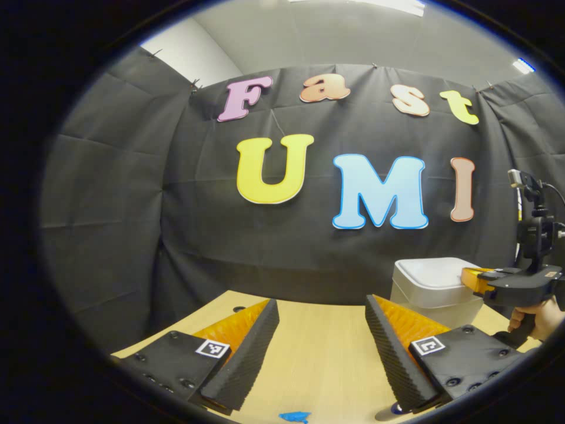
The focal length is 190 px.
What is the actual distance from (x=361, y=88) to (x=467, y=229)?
0.595m

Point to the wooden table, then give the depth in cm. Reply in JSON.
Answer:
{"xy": [319, 347], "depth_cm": 29.2}

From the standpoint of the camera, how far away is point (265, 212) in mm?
522

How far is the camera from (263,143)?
0.519m

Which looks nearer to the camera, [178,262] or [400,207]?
[400,207]

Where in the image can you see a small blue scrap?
(295, 417)

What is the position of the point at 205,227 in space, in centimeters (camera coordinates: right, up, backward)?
(-25.5, -5.3, -57.9)

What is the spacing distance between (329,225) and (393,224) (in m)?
0.166

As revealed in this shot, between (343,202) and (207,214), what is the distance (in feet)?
1.364

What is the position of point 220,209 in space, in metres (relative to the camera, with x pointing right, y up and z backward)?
(-0.194, 0.010, -0.563)

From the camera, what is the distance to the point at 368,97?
435mm

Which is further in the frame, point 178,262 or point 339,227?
point 178,262

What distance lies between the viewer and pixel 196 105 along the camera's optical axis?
621 mm

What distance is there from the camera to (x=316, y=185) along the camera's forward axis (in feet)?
1.579

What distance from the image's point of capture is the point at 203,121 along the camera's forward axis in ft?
1.969

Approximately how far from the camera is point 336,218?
1.486ft

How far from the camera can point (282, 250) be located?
1.672 ft

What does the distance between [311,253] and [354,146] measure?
348mm

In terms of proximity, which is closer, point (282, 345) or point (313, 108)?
point (282, 345)
